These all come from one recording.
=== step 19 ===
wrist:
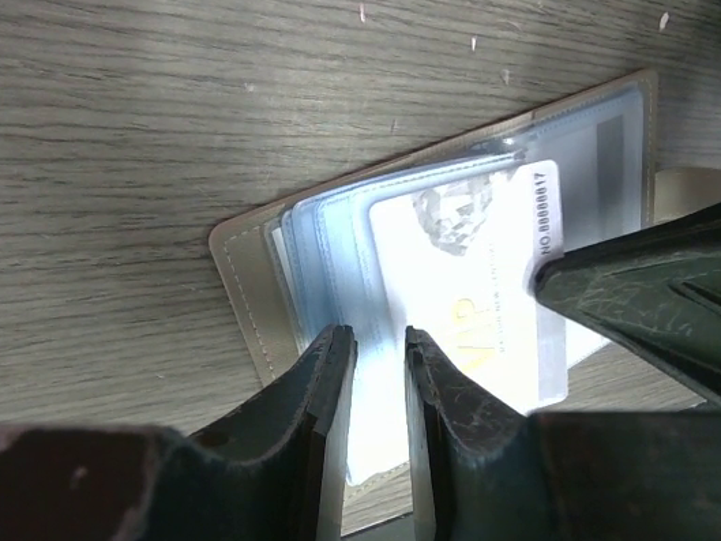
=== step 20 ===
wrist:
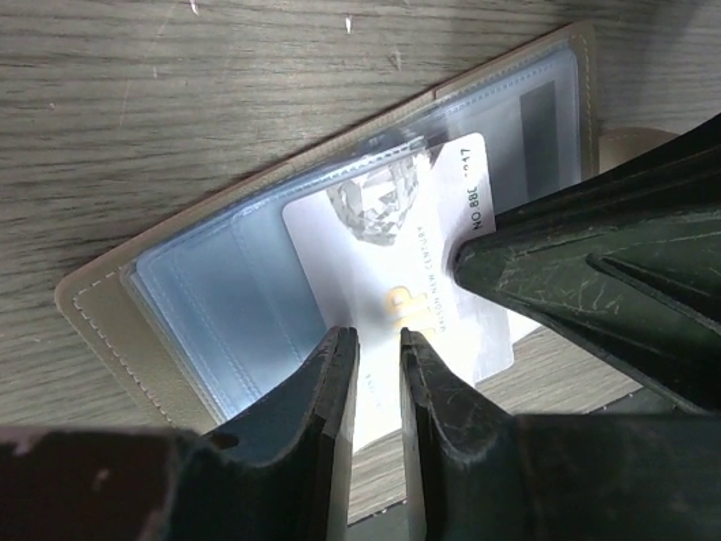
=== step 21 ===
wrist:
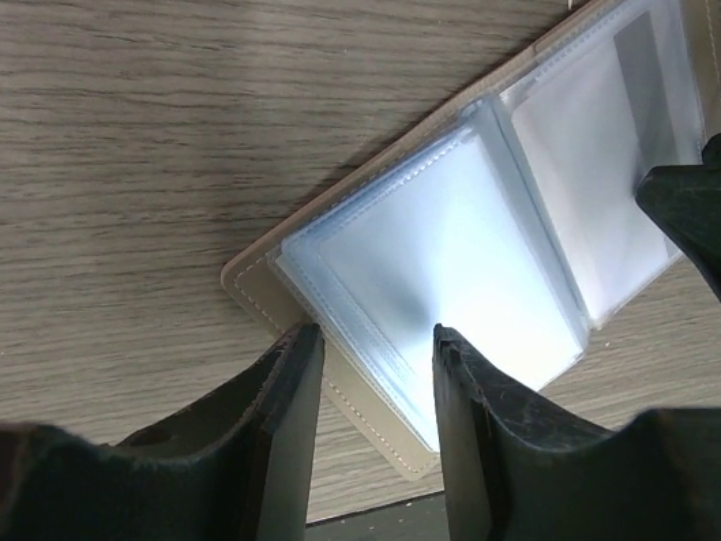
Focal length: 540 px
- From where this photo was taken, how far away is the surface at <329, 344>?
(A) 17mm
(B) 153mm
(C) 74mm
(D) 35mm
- (B) 153mm
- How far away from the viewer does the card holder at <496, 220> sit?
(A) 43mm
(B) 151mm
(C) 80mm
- (B) 151mm
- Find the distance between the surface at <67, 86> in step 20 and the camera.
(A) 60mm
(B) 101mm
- (B) 101mm
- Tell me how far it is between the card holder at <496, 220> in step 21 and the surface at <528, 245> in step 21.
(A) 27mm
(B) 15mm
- (B) 15mm
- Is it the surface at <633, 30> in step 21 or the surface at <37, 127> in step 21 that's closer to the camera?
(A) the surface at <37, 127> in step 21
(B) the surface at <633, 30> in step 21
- (A) the surface at <37, 127> in step 21
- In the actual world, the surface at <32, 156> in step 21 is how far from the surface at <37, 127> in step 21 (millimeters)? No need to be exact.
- 6mm
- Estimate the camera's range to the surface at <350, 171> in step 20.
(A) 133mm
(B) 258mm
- (A) 133mm
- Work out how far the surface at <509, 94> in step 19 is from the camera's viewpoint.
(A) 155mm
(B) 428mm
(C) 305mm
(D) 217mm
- (A) 155mm
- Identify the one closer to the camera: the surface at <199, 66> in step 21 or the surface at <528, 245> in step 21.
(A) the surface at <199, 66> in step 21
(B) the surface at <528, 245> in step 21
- (A) the surface at <199, 66> in step 21
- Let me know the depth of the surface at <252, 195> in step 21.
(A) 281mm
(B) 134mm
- (B) 134mm
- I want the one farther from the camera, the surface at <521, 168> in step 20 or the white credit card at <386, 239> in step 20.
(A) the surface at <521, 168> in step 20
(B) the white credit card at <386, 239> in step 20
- (A) the surface at <521, 168> in step 20
